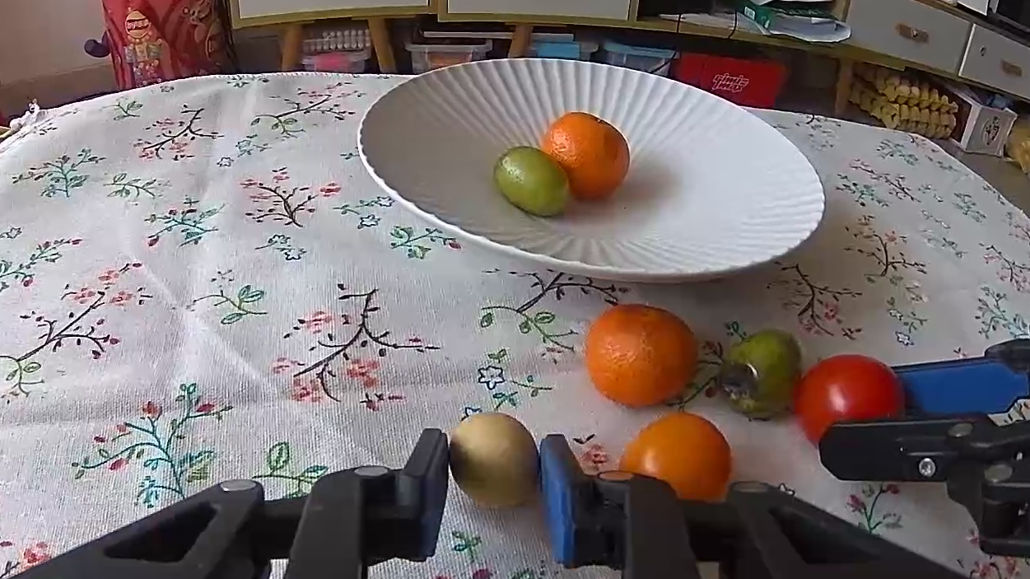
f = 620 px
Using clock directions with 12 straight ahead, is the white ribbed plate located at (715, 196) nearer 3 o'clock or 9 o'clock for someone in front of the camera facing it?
9 o'clock
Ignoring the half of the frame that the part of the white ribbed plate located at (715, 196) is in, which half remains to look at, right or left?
left
